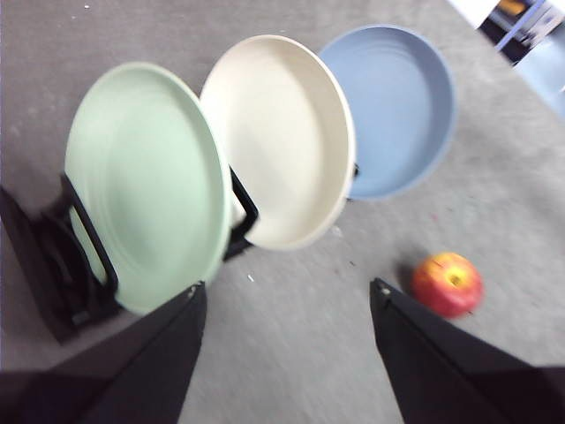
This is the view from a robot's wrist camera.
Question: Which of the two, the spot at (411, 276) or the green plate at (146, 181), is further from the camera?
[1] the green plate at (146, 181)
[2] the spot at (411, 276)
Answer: [2] the spot at (411, 276)

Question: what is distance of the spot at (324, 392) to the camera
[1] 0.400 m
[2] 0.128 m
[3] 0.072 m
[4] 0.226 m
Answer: [1] 0.400 m

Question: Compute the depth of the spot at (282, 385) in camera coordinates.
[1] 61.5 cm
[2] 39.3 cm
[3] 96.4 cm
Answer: [2] 39.3 cm

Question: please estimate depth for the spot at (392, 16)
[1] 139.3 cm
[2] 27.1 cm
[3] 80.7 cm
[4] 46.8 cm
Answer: [3] 80.7 cm

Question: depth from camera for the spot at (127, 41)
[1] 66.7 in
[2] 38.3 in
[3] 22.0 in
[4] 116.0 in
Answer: [3] 22.0 in

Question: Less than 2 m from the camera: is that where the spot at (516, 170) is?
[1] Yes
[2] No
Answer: [1] Yes

